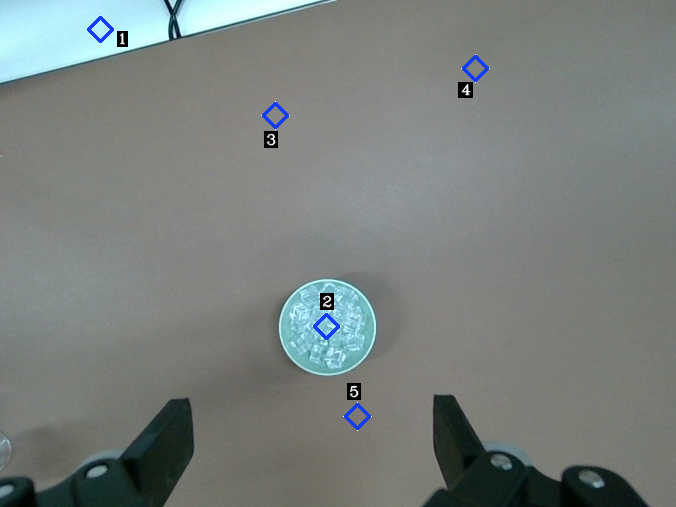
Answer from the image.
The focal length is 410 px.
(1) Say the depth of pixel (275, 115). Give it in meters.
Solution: Roughly 0.602m from the viewpoint.
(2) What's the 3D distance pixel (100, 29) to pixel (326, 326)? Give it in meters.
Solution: Approximately 0.547m.
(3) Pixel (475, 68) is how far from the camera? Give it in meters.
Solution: Its depth is about 0.600m.
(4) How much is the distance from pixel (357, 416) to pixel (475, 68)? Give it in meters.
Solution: Somewhere around 0.550m.
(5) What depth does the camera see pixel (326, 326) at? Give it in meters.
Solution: 0.582m from the camera.
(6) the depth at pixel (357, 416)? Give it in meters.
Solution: The depth is 0.619m.
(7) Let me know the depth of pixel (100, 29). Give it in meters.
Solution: Close to 0.595m.
